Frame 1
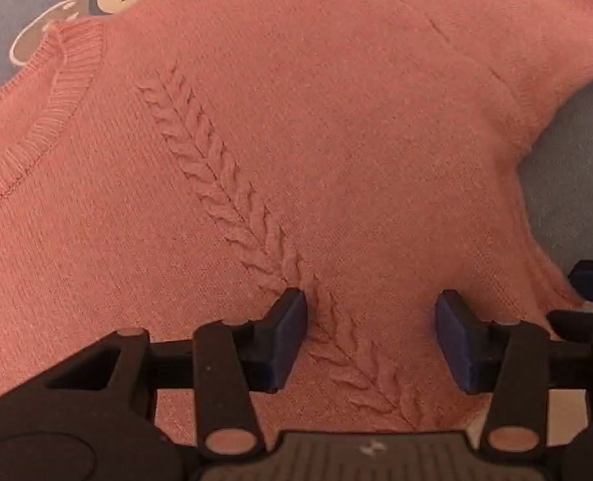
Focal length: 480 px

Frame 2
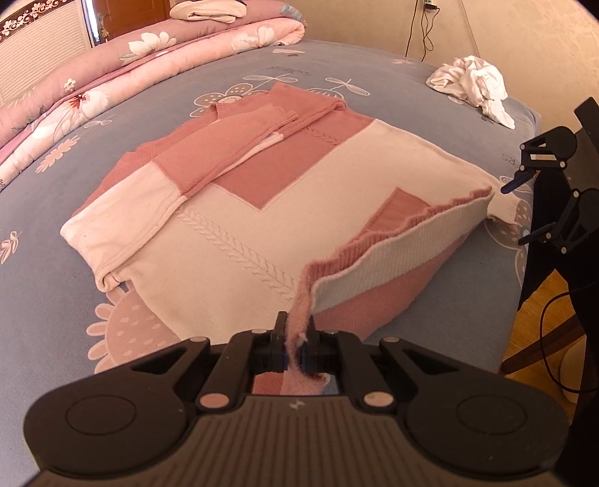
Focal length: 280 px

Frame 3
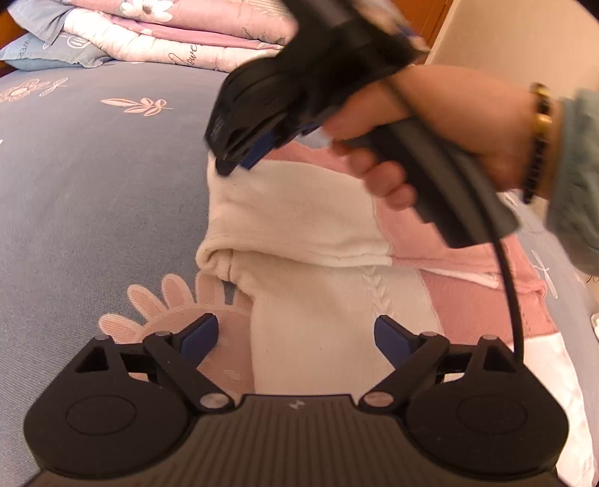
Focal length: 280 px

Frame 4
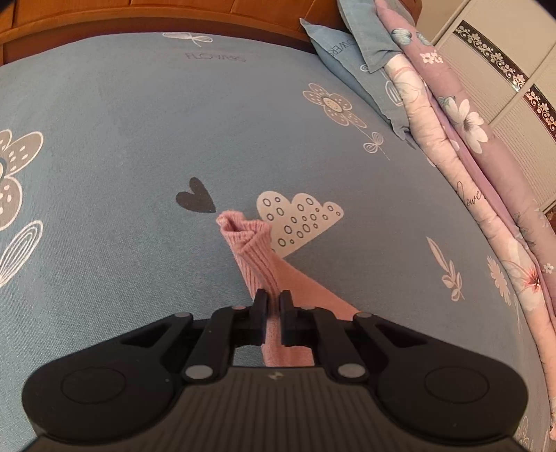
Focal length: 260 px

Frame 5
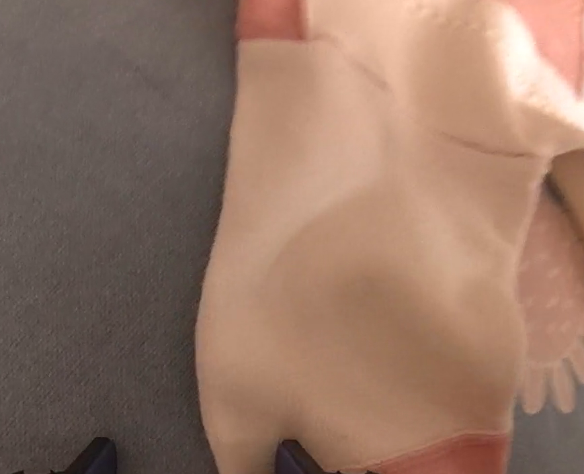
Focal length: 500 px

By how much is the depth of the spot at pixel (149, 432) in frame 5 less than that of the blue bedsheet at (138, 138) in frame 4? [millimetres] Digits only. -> 82
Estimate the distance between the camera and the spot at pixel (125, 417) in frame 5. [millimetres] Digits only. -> 149
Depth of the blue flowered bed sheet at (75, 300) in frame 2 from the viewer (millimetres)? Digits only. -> 240
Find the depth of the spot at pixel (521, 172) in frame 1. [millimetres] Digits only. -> 173
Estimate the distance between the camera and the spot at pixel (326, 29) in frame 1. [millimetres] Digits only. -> 202
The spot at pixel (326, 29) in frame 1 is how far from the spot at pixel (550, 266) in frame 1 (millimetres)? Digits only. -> 139
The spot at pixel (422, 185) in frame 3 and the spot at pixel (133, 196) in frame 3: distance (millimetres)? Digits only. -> 214
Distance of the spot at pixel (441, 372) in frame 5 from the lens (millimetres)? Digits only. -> 179
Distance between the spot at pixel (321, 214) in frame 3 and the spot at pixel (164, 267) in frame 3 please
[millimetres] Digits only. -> 125
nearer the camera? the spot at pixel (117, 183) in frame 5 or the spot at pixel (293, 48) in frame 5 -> spot at pixel (117, 183) in frame 5
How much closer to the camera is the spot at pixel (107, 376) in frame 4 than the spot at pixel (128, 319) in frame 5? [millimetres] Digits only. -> 110
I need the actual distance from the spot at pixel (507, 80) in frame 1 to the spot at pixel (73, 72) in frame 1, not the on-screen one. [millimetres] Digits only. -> 209
